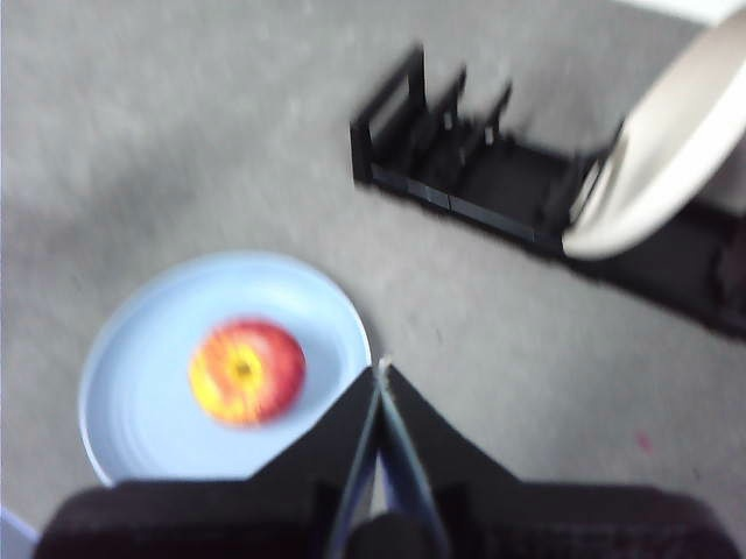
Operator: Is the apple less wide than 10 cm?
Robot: Yes
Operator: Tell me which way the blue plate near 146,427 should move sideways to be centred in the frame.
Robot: Right
